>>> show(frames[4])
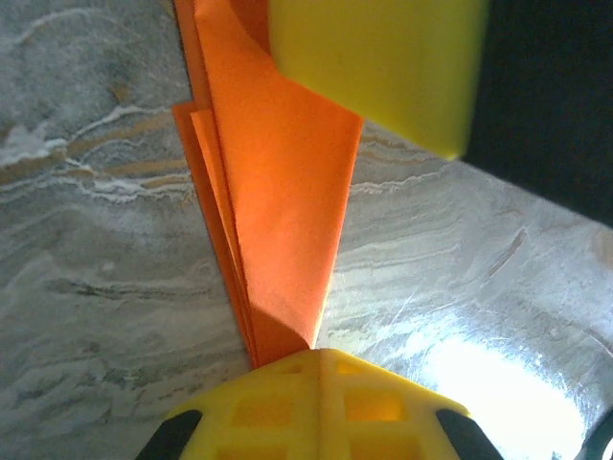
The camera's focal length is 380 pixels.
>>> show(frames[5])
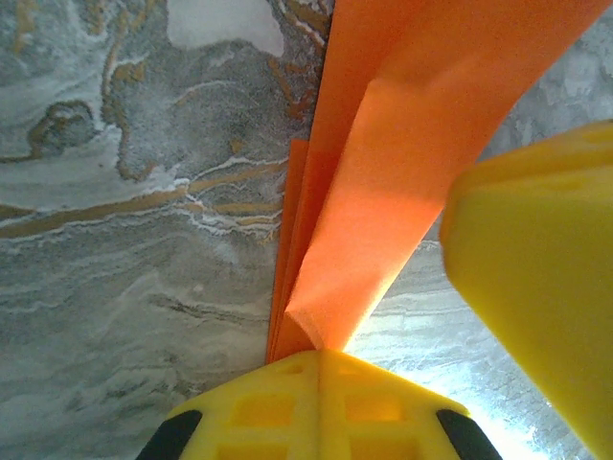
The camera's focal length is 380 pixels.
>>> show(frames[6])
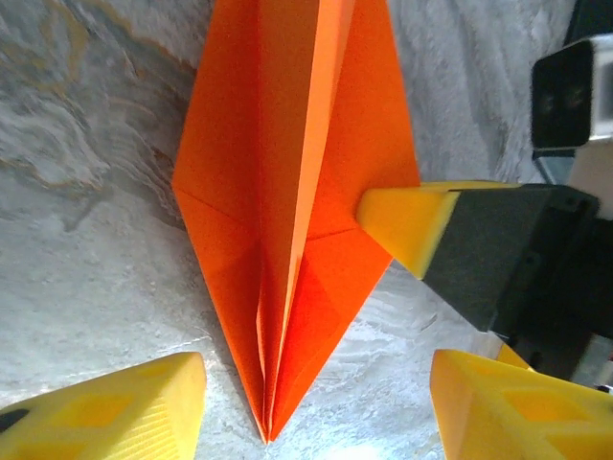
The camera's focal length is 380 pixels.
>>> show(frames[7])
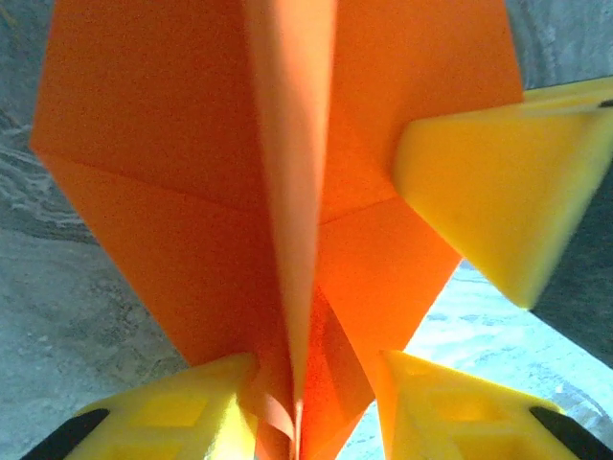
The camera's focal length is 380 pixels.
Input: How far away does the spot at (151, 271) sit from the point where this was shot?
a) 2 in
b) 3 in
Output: b)
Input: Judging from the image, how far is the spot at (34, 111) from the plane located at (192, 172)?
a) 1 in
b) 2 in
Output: a)
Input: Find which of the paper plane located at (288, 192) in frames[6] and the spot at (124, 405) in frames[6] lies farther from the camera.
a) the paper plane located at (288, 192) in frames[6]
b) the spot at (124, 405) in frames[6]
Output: a)
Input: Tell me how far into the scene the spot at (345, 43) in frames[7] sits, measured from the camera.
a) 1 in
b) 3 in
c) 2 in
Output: b)
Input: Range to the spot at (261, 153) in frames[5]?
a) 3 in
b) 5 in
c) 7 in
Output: a)
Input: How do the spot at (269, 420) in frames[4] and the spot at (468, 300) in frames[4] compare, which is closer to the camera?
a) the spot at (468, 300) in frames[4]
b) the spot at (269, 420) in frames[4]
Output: b)
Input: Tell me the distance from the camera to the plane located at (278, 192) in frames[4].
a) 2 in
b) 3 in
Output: b)
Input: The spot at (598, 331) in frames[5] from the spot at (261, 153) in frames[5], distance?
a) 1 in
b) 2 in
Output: b)
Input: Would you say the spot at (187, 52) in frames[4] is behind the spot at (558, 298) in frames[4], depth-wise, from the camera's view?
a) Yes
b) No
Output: b)
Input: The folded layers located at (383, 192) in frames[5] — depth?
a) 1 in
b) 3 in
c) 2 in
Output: b)
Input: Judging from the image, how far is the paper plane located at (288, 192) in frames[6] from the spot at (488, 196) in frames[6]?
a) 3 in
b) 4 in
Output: a)
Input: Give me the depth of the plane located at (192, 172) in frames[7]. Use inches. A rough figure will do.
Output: 3 in.
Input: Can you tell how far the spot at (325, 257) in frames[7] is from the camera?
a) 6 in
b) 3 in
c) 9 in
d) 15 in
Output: b)
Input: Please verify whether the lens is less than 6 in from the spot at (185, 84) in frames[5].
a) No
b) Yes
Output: b)
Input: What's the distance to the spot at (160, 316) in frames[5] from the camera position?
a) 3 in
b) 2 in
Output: a)
